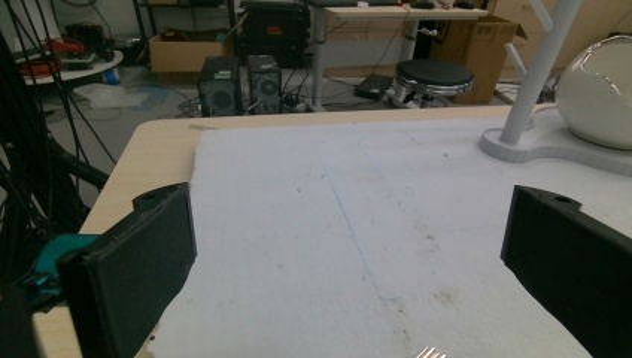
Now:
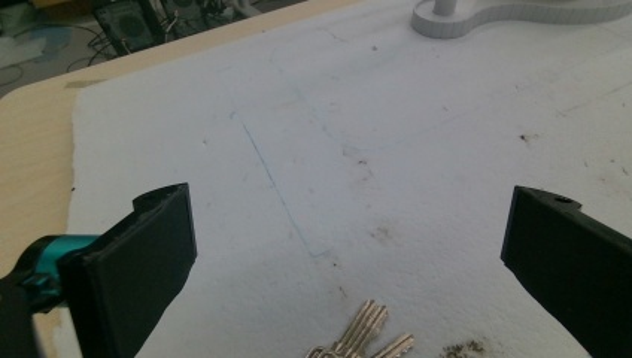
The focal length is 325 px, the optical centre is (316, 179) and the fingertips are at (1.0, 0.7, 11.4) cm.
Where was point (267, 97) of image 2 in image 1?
[353, 170]
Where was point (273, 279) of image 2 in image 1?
[345, 308]
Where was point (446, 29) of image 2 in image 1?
[510, 154]
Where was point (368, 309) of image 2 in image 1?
[428, 354]
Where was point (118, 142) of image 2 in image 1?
[229, 174]
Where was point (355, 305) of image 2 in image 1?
[416, 348]
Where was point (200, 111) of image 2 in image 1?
[297, 167]
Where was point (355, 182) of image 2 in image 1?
[423, 251]
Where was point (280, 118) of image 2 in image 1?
[363, 188]
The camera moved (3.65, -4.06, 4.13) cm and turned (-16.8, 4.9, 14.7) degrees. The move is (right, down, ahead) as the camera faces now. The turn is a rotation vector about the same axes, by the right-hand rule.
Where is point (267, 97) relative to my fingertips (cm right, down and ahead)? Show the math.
Match in image 1: (353, 170)
Lens distortion: small
With the camera's turn undone = (353, 170) rotated by (16.8, -4.9, -14.7) degrees = (310, 66)
Parallax in x = 310 − 267 = 43 px
Pixels from centre = 310 − 316 = -6 px
Depth = (focal length × move right − pixels from centre × move ahead) / parallax = (325 × 3.65 − (-6) × 4.13) / 43 = (1186.25 − (-24.78)) / 43 = 1211.03 / 43 = 28.2 cm
Right of the camera = (x − centre x) × depth / focal length = (267 − 316) × 28.2 / 325 = -4.3 cm
Down from the camera = (y − centre y) × depth / focal length = (97 − 179) × 28.2 / 325 = -7.1 cm
Offset = (right, down, depth) − fingertips = (-4.3, -7.1, 28.2) − (1.0, 0.7, 11.4) = (-5.3, -7.8, 16.8) cm
Is that point where the fingertips would close? no
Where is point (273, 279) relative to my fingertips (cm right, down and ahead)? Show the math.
Match in image 1: (345, 308)
Lens distortion: small
With the camera's turn undone = (345, 308) rotated by (16.8, -4.9, -14.7) degrees = (334, 200)
Parallax in y = 200 − 279 = -79 px
Pixels from centre = 200 − 179 = 21 px
Depth = (focal length × move down − pixels from centre × move ahead) / parallax = (325 × (-4.06) − 21 × 4.13) / (-79) = (-1319.5 − 86.73) / (-79) = -1406.23 / (-79) = 17.8 cm
Right of the camera = (x − centre x) × depth / focal length = (273 − 316) × 17.8 / 325 = -2.4 cm
Down from the camera = (y − centre y) × depth / focal length = (279 − 179) × 17.8 / 325 = 5.5 cm
Offset = (right, down, depth) − fingertips = (-2.4, 5.5, 17.8) − (1.0, 0.7, 11.4) = (-3.4, 4.8, 6.4) cm
Is that point where the fingertips would close? no
